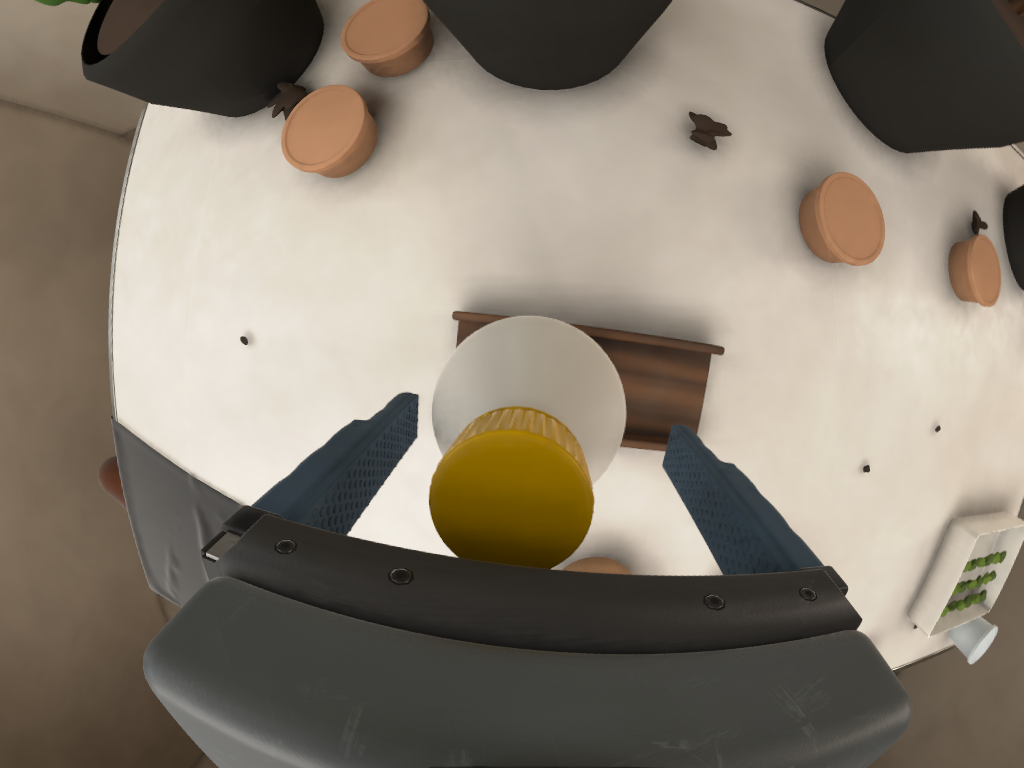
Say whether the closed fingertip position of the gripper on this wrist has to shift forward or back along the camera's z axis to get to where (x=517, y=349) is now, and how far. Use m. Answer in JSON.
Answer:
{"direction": "back", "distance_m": 0.058}

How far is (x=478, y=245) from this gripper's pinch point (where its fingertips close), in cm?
22.9

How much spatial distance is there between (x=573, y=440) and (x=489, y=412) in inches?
0.91

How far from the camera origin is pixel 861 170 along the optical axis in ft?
1.029

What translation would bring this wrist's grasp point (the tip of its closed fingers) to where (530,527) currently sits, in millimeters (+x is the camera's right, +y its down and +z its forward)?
(-12, 8, -116)

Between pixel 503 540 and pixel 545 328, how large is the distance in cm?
9.2

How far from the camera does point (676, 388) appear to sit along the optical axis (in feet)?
1.199

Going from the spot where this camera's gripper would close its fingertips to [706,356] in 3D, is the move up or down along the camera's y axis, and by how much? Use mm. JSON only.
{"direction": "up", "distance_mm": 50}

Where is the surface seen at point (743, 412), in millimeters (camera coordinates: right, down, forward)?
(233, 29, 373)

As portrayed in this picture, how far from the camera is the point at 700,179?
34.0 cm

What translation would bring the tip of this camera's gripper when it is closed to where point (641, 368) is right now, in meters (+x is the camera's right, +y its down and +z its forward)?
(0.102, -0.038, 0.159)

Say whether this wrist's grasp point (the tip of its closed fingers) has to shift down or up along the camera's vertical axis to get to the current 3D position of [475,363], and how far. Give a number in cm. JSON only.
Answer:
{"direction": "up", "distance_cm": 3.2}

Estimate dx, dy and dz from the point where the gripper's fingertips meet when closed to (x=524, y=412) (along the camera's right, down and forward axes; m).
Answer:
(-0.013, -0.017, -0.101)

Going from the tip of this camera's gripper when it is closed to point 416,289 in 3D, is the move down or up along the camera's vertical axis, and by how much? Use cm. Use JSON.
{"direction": "up", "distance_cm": 11.4}

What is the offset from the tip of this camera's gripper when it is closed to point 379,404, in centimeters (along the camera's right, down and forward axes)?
(-14.9, -0.4, 19.6)

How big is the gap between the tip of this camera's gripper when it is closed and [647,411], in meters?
0.198

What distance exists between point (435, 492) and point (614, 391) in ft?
0.304

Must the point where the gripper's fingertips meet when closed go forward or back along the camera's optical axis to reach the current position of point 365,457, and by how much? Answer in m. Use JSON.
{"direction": "back", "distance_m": 0.067}

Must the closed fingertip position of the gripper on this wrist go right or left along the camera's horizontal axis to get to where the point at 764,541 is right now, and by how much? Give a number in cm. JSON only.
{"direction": "right", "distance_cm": 5.9}

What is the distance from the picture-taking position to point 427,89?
346 mm
